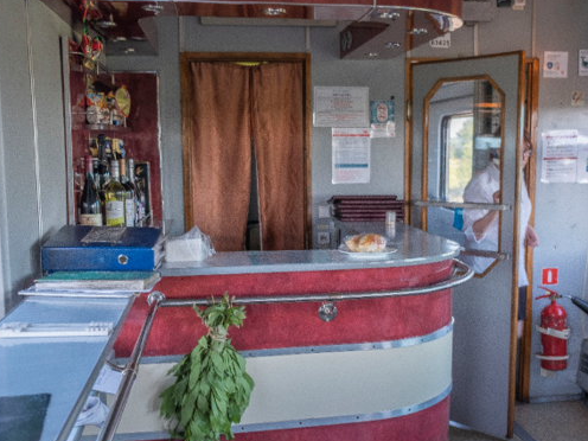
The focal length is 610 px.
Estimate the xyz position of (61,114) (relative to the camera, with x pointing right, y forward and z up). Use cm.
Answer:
(-104, 270, 47)

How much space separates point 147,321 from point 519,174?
2776mm

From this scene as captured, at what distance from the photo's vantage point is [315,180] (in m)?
4.43

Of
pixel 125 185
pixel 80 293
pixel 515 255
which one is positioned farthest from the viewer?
pixel 515 255

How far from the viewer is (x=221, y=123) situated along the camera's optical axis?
4.33 metres

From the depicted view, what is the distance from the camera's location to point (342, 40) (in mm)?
4231

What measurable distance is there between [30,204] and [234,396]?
108cm

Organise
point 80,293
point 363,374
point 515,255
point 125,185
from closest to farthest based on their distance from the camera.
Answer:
point 80,293 → point 363,374 → point 125,185 → point 515,255

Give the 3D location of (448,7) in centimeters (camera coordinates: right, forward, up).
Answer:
(73, 297, 100)

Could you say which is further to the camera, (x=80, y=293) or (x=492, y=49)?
(x=492, y=49)

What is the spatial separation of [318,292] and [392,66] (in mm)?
2405

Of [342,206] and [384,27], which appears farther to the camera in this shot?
[342,206]

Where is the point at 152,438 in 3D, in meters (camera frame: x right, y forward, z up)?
(-0.58, 2.46, -0.89)

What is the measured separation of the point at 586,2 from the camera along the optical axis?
4575mm

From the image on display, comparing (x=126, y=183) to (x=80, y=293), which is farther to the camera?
(x=126, y=183)

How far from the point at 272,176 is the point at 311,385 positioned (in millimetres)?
2105

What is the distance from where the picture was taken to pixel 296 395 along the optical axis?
2.59 m

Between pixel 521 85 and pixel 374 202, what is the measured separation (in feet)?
3.80

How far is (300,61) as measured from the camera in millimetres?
4352

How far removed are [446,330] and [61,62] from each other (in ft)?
7.05

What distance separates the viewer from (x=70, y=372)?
3.89ft

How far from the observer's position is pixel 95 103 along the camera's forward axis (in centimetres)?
302

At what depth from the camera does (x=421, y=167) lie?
4.51m
